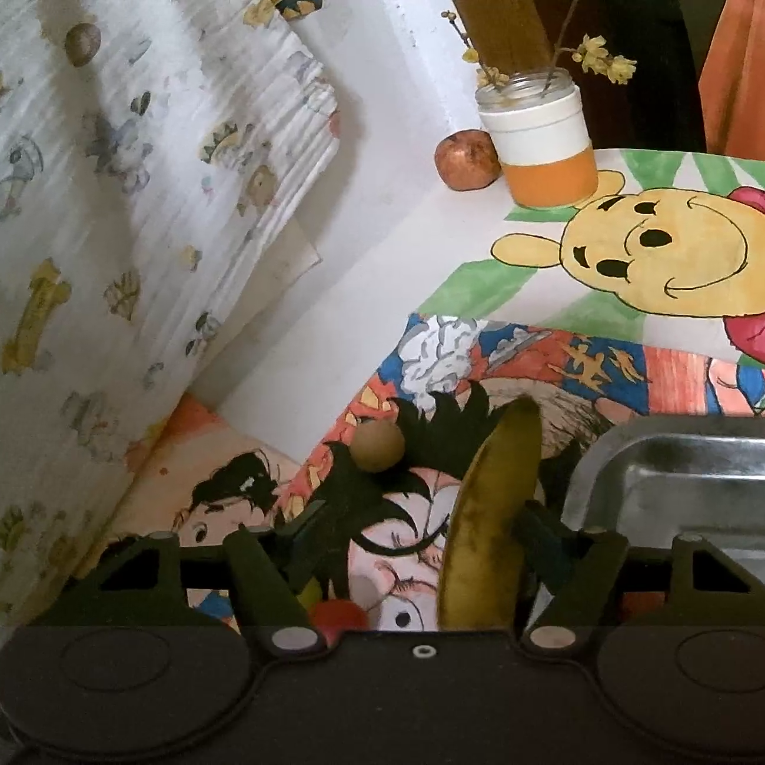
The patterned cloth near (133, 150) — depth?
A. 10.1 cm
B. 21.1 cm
B
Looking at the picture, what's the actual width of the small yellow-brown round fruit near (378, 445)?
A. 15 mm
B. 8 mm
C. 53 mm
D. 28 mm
D
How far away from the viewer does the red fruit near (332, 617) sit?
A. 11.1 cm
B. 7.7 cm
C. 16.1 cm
C
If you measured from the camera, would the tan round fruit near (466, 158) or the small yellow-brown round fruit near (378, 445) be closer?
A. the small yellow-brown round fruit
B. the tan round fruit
A
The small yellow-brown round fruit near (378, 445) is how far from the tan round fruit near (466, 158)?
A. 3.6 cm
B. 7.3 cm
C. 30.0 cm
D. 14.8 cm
C
